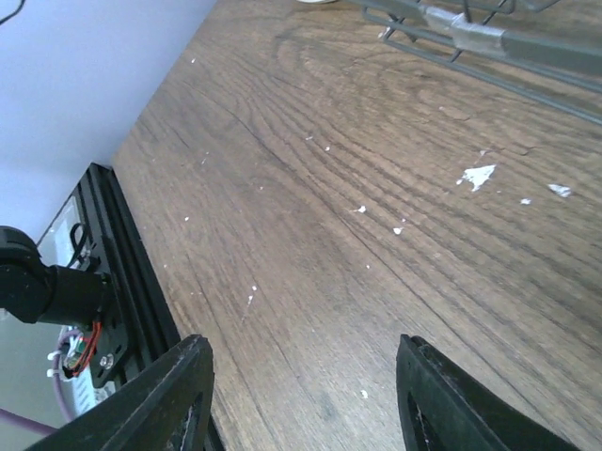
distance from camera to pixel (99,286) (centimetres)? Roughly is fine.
The camera is 42 cm from pixel (99,286).

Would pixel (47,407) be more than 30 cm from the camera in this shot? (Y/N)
Y.

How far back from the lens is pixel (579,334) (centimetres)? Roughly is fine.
Approximately 17 cm.

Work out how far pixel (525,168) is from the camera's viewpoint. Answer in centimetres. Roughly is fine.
Maybe 20 cm.

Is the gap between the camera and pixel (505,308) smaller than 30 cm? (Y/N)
Y.

